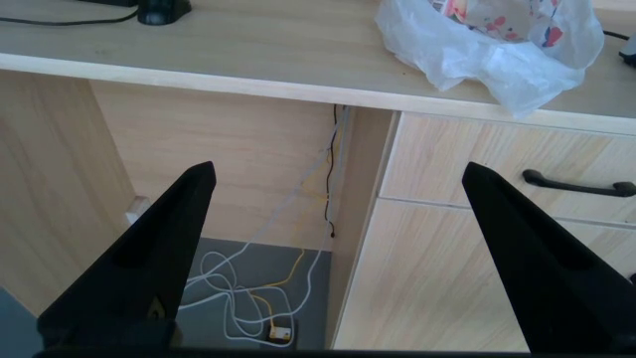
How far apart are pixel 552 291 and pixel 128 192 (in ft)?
4.175

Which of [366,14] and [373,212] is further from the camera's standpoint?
[366,14]

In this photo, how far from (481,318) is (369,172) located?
0.402 metres

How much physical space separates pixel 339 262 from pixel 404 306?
0.792 feet

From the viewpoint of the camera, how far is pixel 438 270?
56.3 centimetres

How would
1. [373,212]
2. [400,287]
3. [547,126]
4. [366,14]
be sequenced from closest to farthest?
[547,126]
[373,212]
[366,14]
[400,287]

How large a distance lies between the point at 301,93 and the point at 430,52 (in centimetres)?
14.1

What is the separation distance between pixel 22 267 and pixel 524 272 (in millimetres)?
1055

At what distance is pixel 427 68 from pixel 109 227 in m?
1.102

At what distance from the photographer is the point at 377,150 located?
0.474 m

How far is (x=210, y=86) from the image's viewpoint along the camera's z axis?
0.355 meters

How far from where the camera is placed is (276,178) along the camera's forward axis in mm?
1080

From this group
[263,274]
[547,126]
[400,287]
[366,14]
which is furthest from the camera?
[263,274]

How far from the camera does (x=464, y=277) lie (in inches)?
22.51

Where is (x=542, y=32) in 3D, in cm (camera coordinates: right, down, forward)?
(29.5, -20.9, 44.4)

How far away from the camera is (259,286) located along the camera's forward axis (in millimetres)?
1198

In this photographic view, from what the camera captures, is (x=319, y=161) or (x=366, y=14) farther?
(x=319, y=161)

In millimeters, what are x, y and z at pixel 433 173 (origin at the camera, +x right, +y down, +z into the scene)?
(142, -17, 422)

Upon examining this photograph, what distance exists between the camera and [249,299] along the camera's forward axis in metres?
1.167

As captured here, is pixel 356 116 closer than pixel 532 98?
No

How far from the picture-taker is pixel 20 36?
0.389 m

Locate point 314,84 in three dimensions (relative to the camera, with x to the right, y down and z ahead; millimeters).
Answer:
(-8, -110, 353)

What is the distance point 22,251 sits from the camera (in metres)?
0.780
